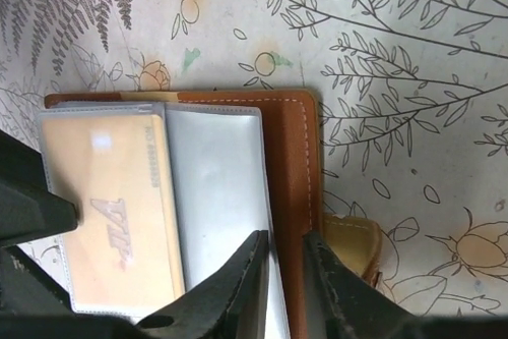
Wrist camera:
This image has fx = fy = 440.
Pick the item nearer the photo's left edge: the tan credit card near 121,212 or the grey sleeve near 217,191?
the tan credit card
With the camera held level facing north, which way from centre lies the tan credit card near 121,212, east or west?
west
